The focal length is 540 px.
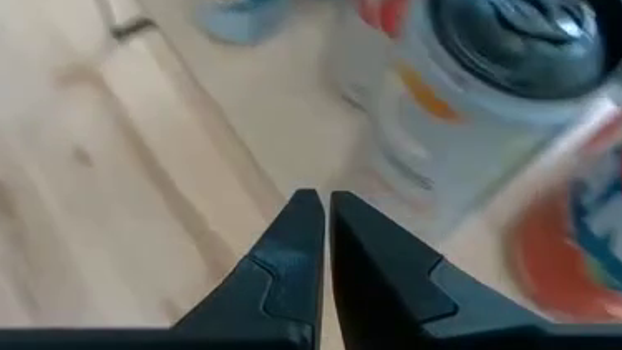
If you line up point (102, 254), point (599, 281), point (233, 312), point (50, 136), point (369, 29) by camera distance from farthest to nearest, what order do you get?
point (50, 136) > point (102, 254) > point (369, 29) > point (599, 281) > point (233, 312)

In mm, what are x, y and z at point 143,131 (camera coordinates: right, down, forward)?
(-138, -36, 435)

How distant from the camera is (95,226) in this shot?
0.402m

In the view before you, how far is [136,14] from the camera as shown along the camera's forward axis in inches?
18.83

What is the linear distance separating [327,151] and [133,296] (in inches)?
7.68

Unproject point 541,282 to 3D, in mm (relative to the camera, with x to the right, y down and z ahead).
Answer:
(102, 47, 249)

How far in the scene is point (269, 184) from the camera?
280 mm

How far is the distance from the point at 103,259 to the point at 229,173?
0.373 ft

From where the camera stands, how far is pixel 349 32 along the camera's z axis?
0.254 m

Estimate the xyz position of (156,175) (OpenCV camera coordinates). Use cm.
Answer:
(-12.2, 0.0, 42.3)

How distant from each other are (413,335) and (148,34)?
46.4cm

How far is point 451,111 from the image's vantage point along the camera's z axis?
142mm

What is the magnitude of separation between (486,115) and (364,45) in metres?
0.123

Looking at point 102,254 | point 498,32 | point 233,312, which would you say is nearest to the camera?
point 233,312

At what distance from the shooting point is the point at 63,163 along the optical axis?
16.43 inches

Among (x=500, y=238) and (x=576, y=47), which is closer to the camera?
(x=576, y=47)

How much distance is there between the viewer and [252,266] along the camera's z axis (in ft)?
0.240

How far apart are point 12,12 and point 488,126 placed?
47.2cm

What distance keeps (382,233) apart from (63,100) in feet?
1.378

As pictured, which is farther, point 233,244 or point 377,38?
point 233,244

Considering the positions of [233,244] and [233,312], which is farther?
[233,244]

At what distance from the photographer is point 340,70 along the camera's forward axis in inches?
11.23

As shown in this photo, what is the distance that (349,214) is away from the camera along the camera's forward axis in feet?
0.305
